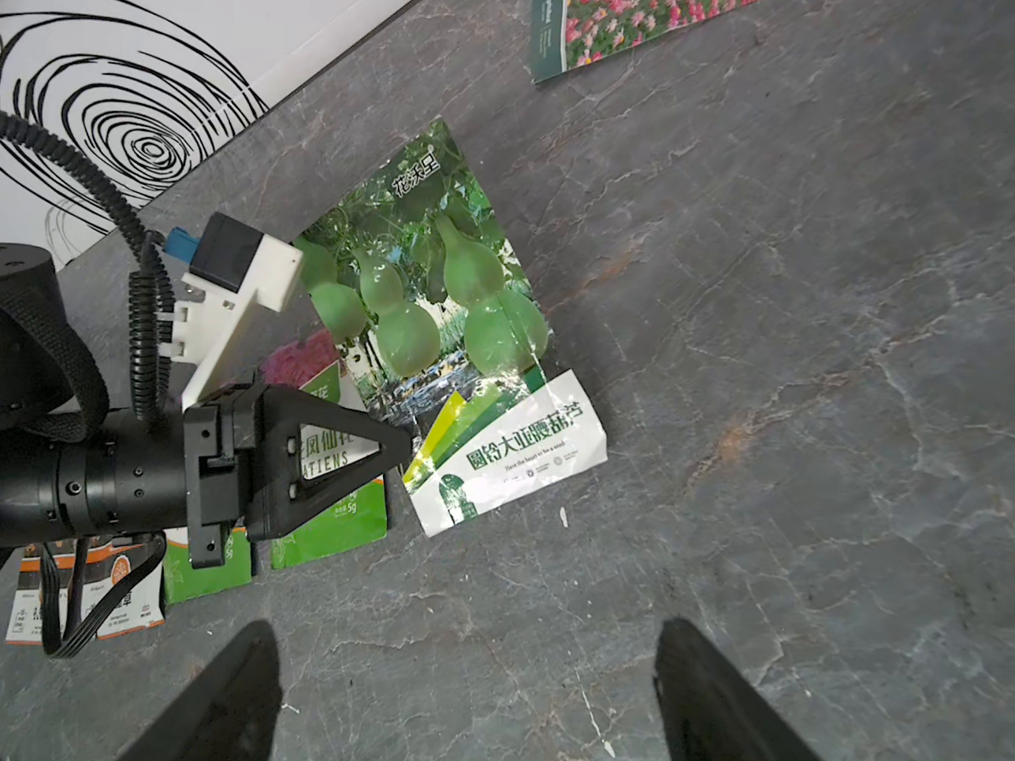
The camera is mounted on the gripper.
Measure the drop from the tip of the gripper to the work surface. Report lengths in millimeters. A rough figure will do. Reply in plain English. The drop is 167mm.
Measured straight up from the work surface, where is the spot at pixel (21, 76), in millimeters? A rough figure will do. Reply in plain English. Its height is 132mm.
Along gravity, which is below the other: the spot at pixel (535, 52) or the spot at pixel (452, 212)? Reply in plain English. It's the spot at pixel (535, 52).
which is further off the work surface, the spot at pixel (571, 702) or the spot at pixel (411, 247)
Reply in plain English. It's the spot at pixel (411, 247).
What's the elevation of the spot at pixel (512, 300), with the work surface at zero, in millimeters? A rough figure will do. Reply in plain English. Its height is 42mm.
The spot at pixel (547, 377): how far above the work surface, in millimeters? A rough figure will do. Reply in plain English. It's 28mm up.
